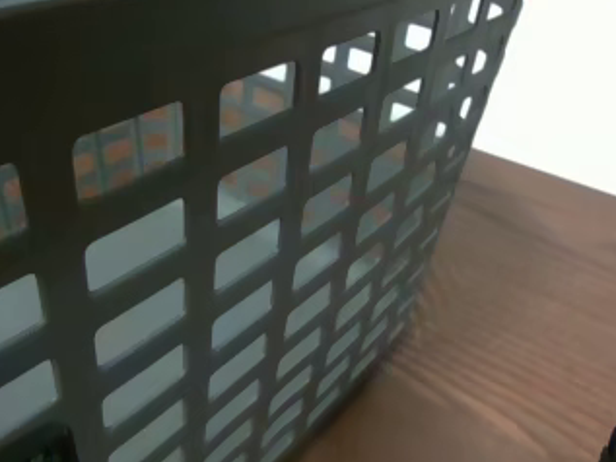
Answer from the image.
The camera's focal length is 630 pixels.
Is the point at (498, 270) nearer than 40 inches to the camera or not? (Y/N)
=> Y
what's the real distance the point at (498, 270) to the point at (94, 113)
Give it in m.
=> 0.430 metres
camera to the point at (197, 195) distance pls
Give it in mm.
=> It's about 137 millimetres away.
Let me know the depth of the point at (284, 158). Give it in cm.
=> 15.9 centimetres or so.
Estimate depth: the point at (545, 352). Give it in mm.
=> Looks like 415 millimetres.
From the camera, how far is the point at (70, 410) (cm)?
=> It's roughly 14.1 centimetres from the lens.
